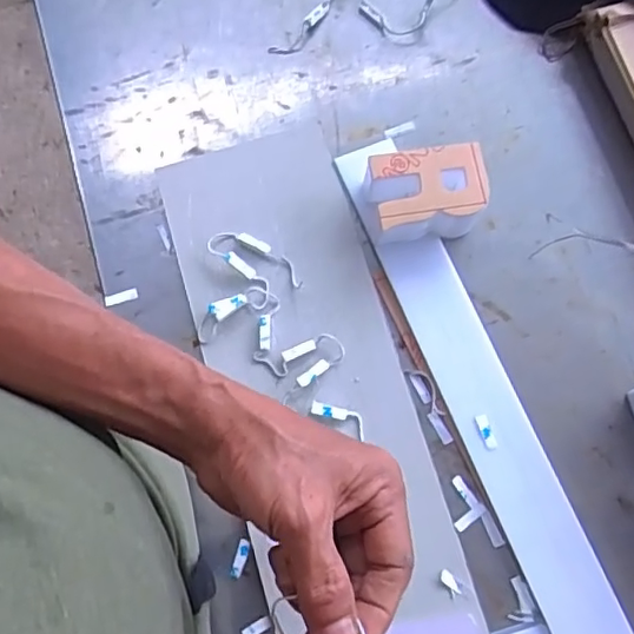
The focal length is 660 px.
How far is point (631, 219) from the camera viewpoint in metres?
0.52

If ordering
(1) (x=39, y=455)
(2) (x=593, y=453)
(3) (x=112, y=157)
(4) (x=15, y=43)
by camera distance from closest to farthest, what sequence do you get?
(1) (x=39, y=455)
(2) (x=593, y=453)
(3) (x=112, y=157)
(4) (x=15, y=43)

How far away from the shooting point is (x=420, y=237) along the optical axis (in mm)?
507

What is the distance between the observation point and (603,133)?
0.54 m

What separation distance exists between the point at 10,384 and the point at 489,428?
316mm

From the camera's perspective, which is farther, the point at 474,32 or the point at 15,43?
the point at 15,43

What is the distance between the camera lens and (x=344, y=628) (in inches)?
11.49

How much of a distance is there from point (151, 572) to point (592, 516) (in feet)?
1.07

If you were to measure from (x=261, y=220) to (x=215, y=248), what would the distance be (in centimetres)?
4.1

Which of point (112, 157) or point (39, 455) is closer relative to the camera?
point (39, 455)

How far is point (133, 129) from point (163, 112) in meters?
0.03

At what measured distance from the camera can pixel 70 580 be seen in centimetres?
25.2

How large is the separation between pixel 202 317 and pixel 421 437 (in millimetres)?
185

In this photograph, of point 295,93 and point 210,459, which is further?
point 295,93

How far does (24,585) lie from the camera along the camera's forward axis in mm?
240

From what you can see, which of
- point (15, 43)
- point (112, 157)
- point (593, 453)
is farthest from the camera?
point (15, 43)

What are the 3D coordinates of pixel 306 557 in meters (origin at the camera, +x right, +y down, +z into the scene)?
(-0.004, 0.104, 0.286)

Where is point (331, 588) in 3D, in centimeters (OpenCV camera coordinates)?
(0.6, 11.8, 28.8)

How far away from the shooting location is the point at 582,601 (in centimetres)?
44.9

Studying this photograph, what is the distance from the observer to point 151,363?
31.9 cm

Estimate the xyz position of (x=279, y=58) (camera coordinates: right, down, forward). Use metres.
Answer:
(-0.031, -0.216, 0.553)

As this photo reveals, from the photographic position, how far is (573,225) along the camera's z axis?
51.1 cm

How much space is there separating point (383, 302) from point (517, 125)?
185 millimetres
